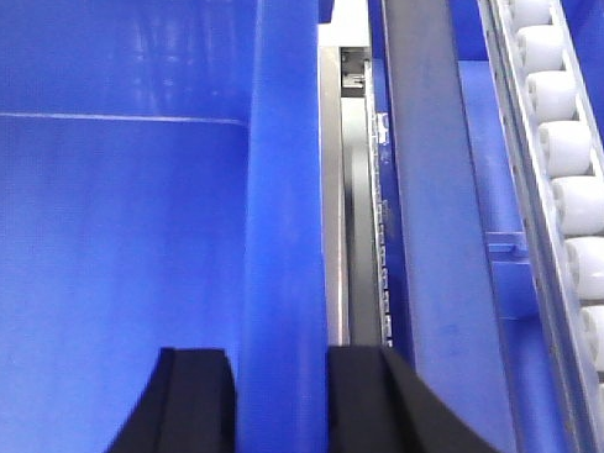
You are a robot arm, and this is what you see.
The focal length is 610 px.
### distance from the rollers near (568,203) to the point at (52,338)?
10.0 in

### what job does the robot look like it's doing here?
Can't tell for sure, but it may be working at a blue rack or shelf unit.

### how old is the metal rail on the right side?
The photo can't show how old that rail is.

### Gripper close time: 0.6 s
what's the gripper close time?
Gripper close time is 0.6 s.

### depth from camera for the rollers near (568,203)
12.3 in

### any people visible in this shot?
No, nobody in view.

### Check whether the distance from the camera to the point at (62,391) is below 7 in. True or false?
False

